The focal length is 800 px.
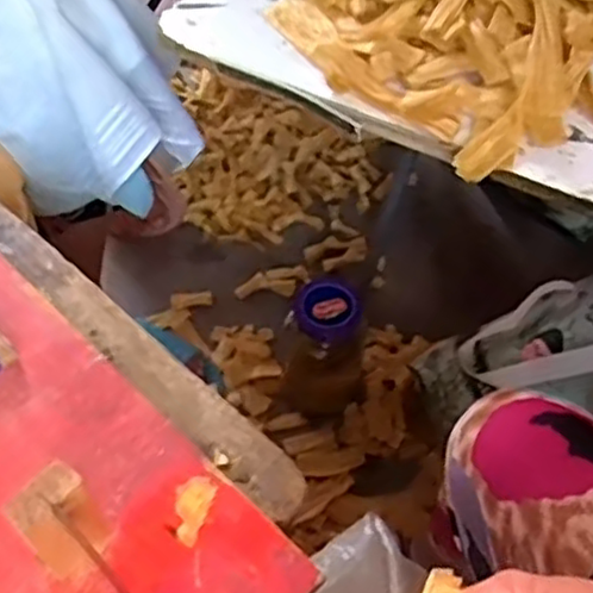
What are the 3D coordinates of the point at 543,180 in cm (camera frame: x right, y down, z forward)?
(15.9, -7.5, 51.1)

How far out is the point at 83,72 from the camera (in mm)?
694

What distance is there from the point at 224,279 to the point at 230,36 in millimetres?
505

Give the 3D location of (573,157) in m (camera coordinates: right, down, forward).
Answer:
(0.181, -0.091, 0.520)

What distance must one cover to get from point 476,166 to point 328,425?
1.624ft

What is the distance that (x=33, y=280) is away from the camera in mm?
536

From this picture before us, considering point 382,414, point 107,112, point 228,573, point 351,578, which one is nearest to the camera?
point 228,573

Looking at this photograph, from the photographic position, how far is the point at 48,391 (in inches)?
18.86

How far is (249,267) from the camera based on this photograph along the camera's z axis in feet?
3.554

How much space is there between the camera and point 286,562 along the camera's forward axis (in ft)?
1.370

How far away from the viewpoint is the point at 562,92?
53.3cm

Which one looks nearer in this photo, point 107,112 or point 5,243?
point 5,243

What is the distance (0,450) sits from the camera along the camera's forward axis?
0.459m

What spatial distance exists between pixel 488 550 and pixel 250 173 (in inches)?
30.04

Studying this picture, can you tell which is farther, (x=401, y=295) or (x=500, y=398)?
(x=401, y=295)

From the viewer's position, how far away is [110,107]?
2.326 feet

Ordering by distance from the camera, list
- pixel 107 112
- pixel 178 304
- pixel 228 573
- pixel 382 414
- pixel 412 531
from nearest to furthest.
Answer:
1. pixel 228 573
2. pixel 107 112
3. pixel 412 531
4. pixel 382 414
5. pixel 178 304

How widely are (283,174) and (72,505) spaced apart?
0.829m

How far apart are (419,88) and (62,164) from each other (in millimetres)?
370

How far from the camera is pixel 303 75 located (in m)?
0.569

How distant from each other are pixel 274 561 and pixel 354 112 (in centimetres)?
29.7

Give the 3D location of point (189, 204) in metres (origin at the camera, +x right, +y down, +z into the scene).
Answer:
(-0.150, -0.130, 1.145)

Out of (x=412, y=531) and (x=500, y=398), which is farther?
(x=412, y=531)
